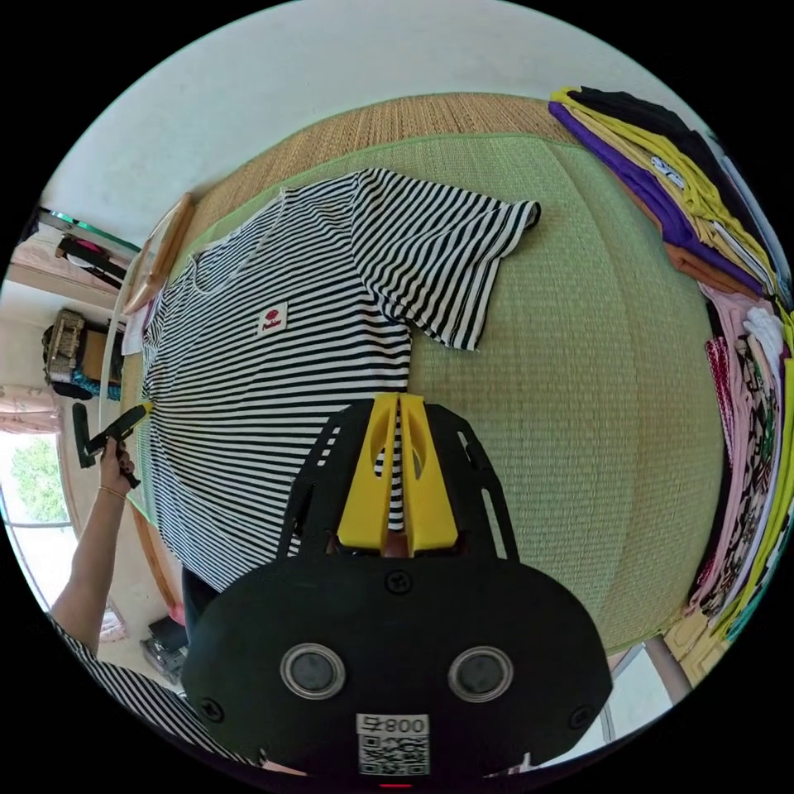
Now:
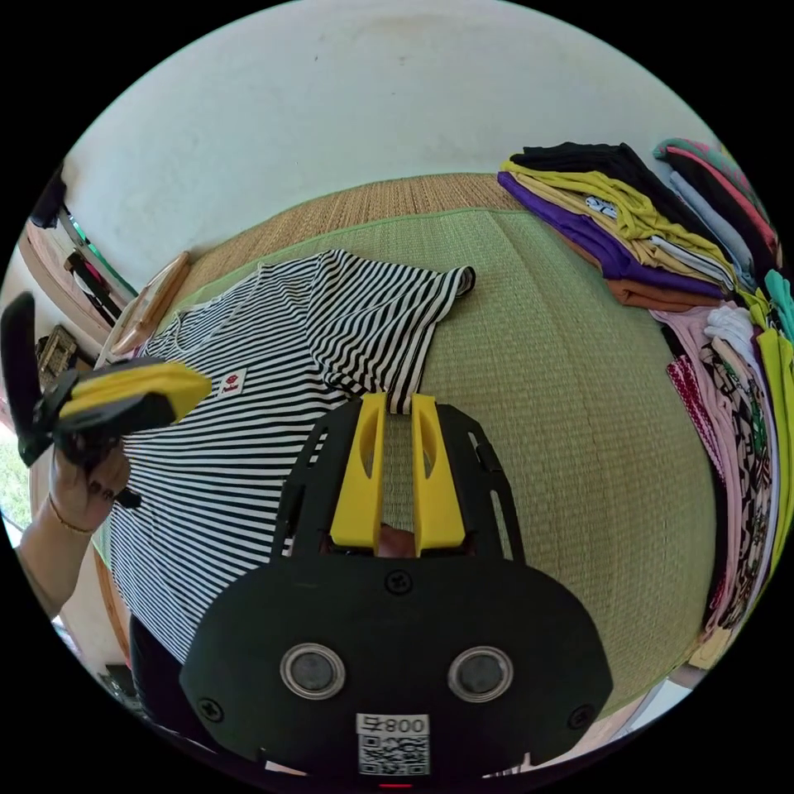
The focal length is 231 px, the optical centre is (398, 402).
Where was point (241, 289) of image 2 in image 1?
[263, 217]
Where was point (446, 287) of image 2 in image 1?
[512, 221]
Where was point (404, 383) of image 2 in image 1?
[469, 319]
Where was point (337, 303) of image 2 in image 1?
[385, 227]
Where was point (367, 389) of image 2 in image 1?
[433, 324]
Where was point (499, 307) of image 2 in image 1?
[563, 248]
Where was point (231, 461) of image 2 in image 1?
[283, 400]
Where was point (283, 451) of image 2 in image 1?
[339, 386]
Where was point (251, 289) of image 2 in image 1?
[277, 216]
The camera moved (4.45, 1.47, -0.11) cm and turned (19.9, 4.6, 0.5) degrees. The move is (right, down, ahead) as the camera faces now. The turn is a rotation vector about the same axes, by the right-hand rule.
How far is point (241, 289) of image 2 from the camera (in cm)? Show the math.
In image 1: (263, 217)
Lens distortion: too large to triangulate
Depth by eye ≈ 37.3 cm
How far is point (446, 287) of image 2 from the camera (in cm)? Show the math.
In image 1: (512, 221)
Lens distortion: too large to triangulate
Depth by eye ≈ 23.8 cm
